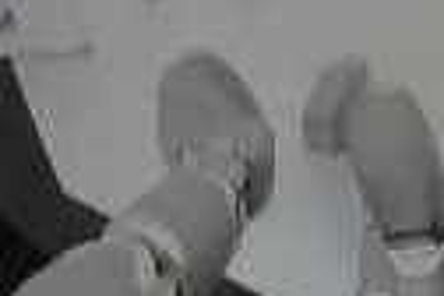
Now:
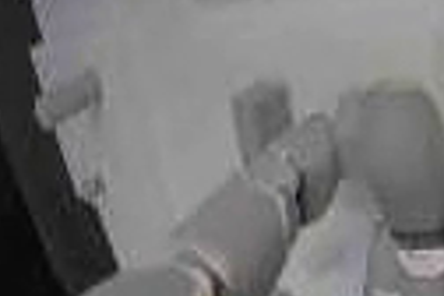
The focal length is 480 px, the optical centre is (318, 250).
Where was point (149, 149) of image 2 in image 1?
out of view
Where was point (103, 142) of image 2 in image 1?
out of view
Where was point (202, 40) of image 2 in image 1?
out of view
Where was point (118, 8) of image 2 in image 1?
out of view
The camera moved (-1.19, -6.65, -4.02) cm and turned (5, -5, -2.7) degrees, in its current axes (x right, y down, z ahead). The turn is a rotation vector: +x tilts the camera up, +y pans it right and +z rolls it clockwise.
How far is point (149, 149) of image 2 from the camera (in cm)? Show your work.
Same point in image 1: out of view, so can't triangulate
Depth by eye ≈ 25.5 cm
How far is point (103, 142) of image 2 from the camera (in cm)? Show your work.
Same point in image 1: out of view, so can't triangulate
Depth by eye ≈ 28.0 cm
